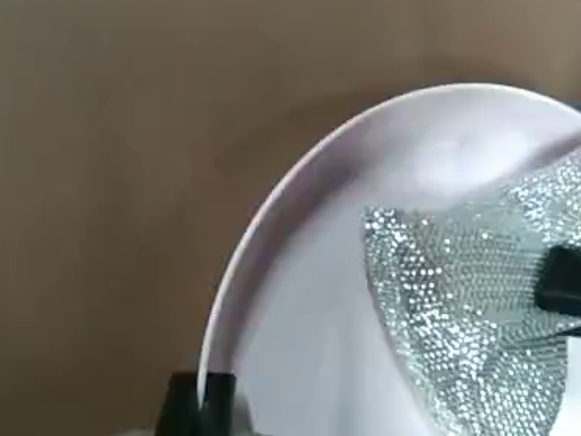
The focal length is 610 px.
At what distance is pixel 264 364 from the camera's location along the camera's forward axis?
161mm

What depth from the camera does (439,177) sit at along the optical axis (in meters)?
0.184

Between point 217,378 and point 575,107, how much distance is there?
16.6 centimetres

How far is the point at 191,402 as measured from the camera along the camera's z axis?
133 millimetres

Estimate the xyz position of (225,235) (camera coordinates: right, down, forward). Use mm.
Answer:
(-19, 5, 173)

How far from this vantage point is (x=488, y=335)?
0.192 meters

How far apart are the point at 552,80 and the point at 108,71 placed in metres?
0.156

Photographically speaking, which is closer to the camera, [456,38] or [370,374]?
[370,374]

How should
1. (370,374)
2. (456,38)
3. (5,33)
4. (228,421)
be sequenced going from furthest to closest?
1. (456,38)
2. (370,374)
3. (5,33)
4. (228,421)

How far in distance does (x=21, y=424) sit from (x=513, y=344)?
0.478 feet

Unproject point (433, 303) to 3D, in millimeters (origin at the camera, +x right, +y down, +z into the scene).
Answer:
(42, 26, 185)

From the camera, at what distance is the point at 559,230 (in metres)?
0.199

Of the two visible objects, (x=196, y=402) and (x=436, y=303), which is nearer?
(x=196, y=402)

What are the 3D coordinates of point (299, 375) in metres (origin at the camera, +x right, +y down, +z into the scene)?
(0.002, 0.043, 0.166)

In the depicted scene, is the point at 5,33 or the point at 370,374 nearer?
the point at 5,33

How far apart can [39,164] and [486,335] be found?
140 millimetres

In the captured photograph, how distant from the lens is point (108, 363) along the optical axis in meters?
0.159

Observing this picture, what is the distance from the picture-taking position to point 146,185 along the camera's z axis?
165mm

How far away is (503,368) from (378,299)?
0.050m

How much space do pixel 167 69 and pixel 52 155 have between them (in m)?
0.040

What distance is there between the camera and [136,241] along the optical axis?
0.163 m

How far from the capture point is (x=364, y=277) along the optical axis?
177 millimetres

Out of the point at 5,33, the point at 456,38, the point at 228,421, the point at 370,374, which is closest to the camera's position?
the point at 228,421
